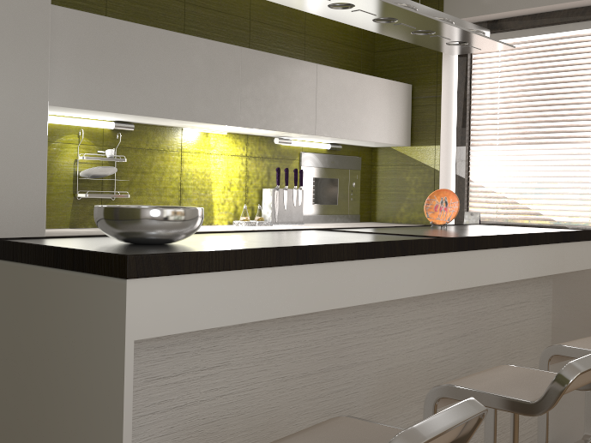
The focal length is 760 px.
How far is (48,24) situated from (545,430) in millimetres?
2505

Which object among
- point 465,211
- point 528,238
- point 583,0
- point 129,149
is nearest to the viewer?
point 528,238

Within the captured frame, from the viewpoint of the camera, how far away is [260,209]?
452 cm

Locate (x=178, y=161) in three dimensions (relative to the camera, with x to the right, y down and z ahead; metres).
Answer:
(-0.65, -0.33, 4.17)

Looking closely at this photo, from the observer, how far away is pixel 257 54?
163 inches

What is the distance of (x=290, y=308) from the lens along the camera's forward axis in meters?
2.14

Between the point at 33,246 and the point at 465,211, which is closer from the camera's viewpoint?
the point at 33,246

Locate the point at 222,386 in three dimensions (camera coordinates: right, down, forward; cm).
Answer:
(-21, 48, 224)

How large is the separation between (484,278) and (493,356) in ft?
2.29

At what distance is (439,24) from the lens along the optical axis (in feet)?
10.2

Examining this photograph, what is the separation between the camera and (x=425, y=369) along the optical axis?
312 cm

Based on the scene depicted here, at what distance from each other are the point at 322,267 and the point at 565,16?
11.0ft

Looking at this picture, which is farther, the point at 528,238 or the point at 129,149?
the point at 129,149

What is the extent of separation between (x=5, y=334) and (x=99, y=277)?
47 cm

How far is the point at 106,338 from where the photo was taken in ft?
5.76

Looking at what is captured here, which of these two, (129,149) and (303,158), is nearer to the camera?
(129,149)

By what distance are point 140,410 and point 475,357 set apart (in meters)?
1.87

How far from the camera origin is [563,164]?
487 centimetres

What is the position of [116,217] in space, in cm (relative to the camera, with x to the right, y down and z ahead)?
(-48, -1, 202)

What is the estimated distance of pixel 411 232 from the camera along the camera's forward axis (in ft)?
10.5

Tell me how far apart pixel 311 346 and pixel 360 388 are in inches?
13.5

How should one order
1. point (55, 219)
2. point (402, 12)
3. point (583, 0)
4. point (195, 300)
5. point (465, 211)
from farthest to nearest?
1. point (465, 211)
2. point (583, 0)
3. point (55, 219)
4. point (402, 12)
5. point (195, 300)

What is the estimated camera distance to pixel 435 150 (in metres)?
5.24
